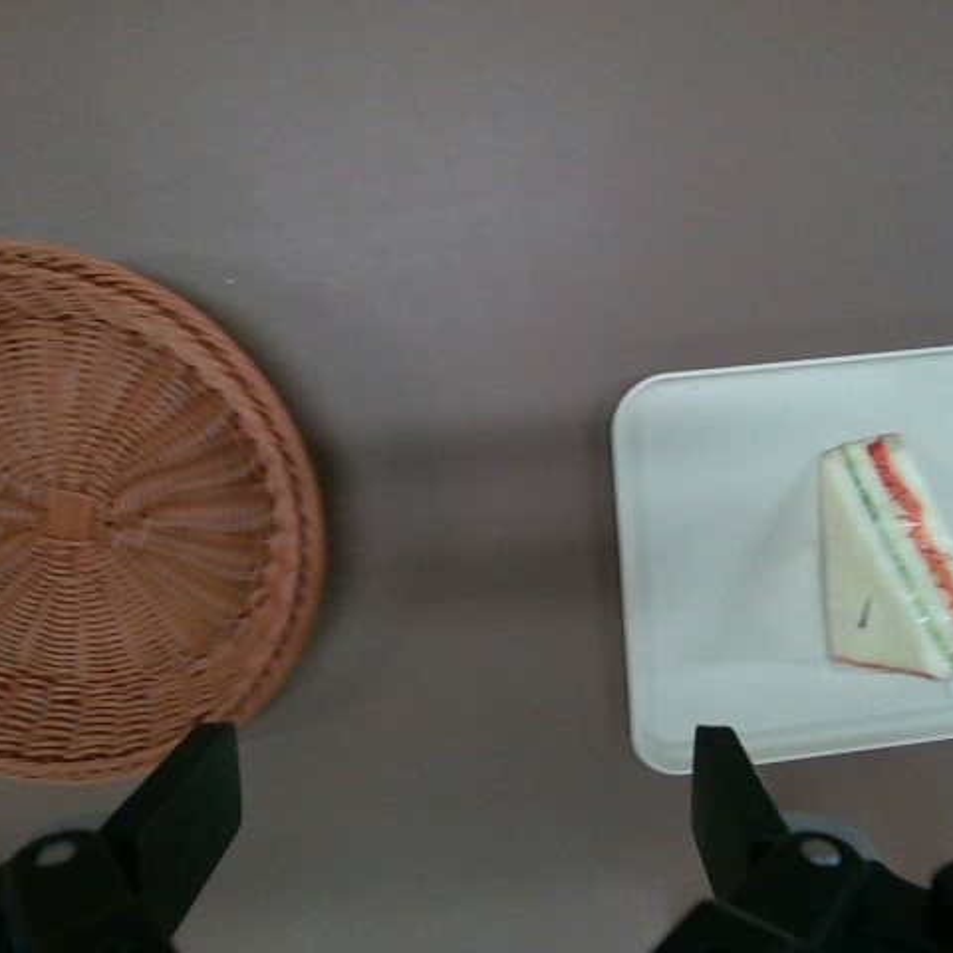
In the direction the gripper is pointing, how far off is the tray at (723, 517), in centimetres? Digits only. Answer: 31.5
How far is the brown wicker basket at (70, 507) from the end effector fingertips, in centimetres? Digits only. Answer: 37.1
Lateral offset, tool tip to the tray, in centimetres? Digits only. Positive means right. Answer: 13.4
